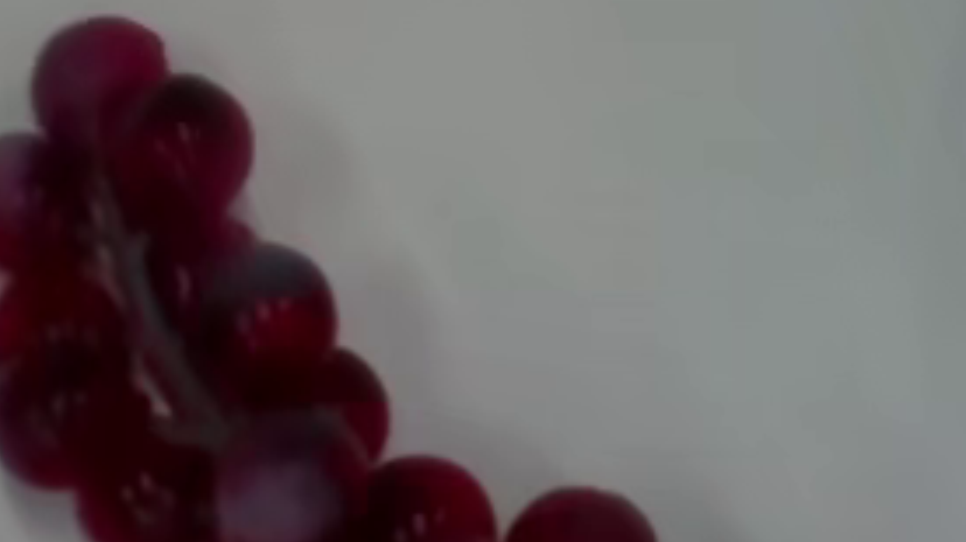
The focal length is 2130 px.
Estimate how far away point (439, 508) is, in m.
0.228
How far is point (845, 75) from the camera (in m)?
0.283
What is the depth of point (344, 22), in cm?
27.5
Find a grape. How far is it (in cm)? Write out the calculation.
Pixel: (99, 68)
Edges: (42, 125), (136, 26)
Size in the image = √((136 - 42)² + (125 - 26)²) = 137 px
True size ≈ 1.6 cm
Distance = focal length · true size / size in the image = 2130 · 1.6 / 137 = 24.9 cm
